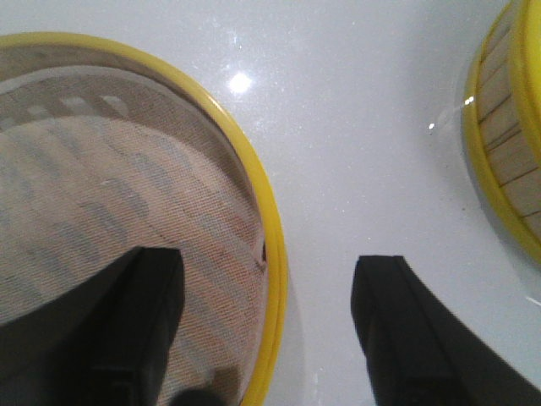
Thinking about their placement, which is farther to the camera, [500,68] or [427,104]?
[427,104]

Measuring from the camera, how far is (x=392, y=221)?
23.1cm

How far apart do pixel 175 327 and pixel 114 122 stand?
15.2 cm

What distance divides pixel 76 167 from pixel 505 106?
217 mm

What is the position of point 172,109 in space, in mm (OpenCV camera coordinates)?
(-51, -38, 213)

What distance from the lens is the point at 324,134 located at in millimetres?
246

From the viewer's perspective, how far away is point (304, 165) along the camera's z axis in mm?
241

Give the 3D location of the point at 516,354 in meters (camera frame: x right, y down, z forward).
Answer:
(0.124, 0.086, 0.210)

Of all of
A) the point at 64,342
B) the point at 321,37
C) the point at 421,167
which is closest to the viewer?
the point at 64,342

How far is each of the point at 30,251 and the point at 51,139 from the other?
5.9 cm

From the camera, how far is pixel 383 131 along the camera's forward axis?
245 millimetres

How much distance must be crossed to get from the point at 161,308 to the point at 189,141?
0.136m

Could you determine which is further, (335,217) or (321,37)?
(321,37)

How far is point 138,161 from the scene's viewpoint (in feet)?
0.723

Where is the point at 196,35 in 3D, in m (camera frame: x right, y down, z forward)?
(-0.048, -0.096, 0.268)

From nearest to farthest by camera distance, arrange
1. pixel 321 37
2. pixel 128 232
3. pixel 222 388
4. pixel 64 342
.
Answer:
pixel 64 342 < pixel 222 388 < pixel 128 232 < pixel 321 37

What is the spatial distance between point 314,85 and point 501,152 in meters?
0.110

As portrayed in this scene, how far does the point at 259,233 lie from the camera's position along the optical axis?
208 mm

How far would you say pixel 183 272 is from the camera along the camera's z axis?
0.112 metres

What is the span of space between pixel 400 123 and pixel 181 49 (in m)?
0.144

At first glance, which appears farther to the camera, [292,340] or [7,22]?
[7,22]

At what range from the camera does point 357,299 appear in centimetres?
10.7

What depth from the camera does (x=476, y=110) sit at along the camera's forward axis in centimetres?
22.6
